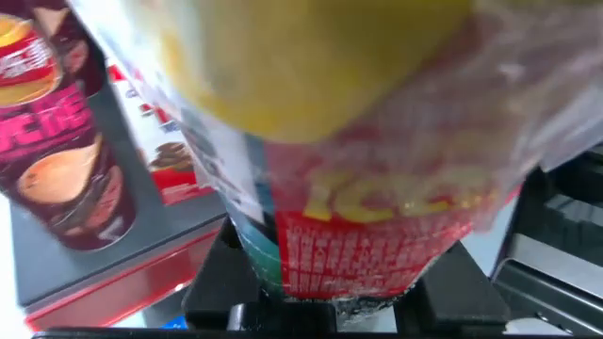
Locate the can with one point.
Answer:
[378, 169]

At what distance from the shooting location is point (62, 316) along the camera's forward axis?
22.1 centimetres
